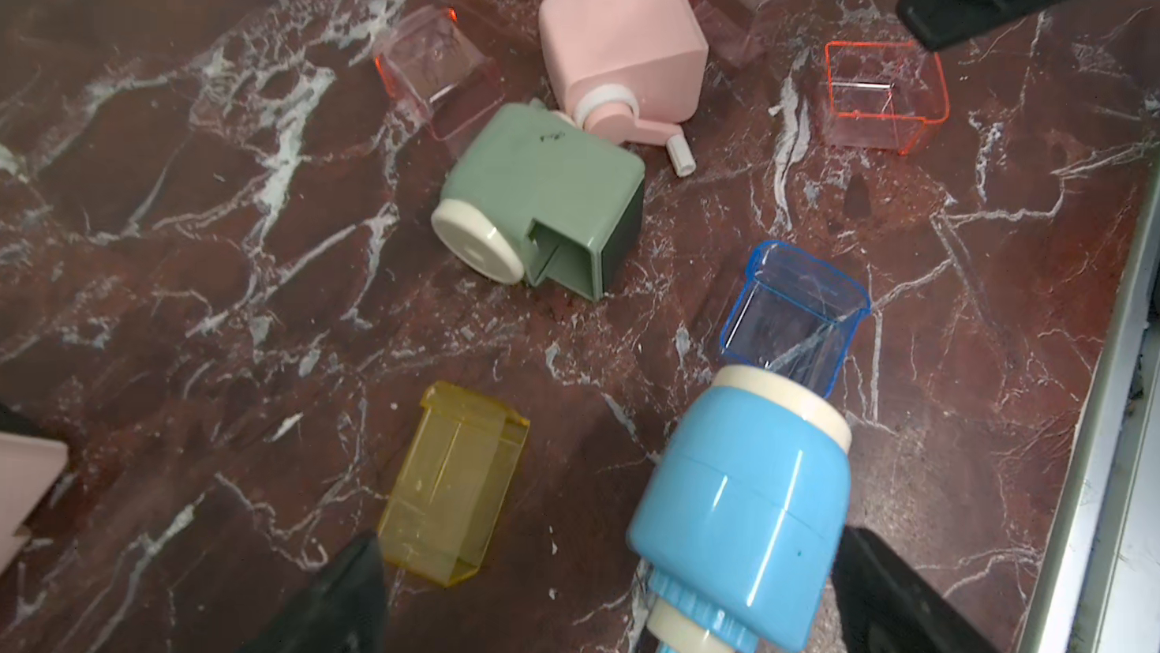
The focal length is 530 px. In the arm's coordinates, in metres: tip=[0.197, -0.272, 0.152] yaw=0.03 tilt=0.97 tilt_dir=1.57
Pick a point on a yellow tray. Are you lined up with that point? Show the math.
Yellow tray: at (451, 488)
Where the gripper would land if lowered straight down: (601, 555)
Offset right in the image ≈ -0.053 m
Offset up in the image ≈ 0.021 m
Image right, in the arm's axes = (cos(yaw), sin(yaw)) = (cos(0.03), sin(0.03)) = (1.000, 0.030)
Image up, in the arm's axes = (-sin(yaw), cos(yaw)) = (-0.030, 1.000)
Move = offset right × image right + offset up × image up = -0.053 × (1.000, 0.030) + 0.021 × (-0.030, 1.000) = (-0.054, 0.019) m
Goal = tip + move = (0.197, -0.272) + (-0.054, 0.019) = (0.143, -0.253) m
Length of the move = √((-0.054)² + 0.019²) = 0.057 m
Lined up (within 0.02 m)? 0.057 ≥ 0.02, so no
